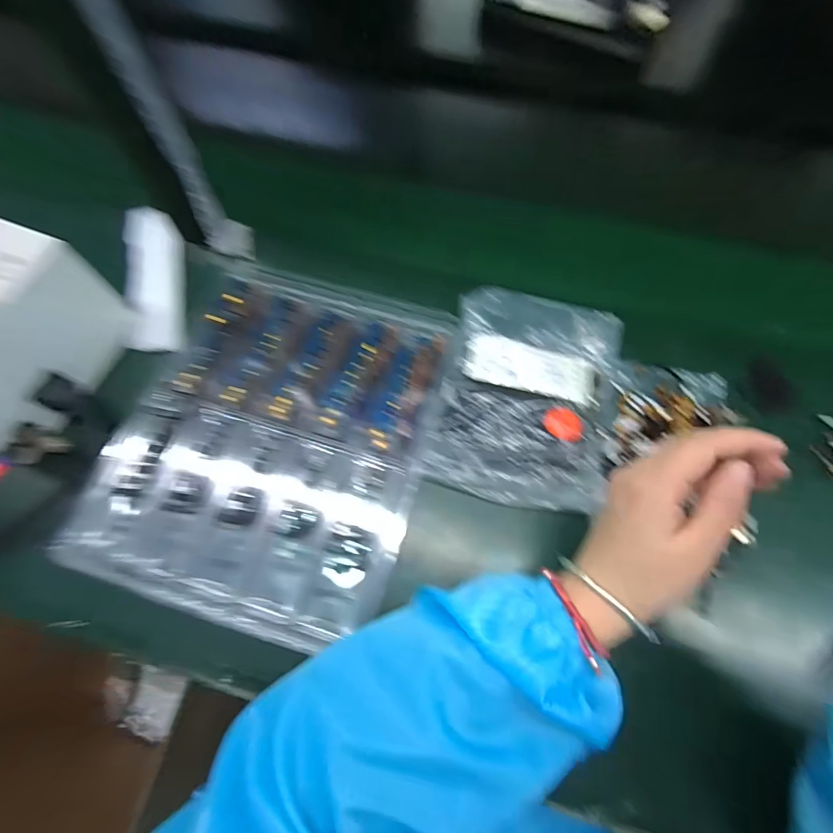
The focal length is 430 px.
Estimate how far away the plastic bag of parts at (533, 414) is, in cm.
35.9
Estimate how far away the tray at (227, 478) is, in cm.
33.9
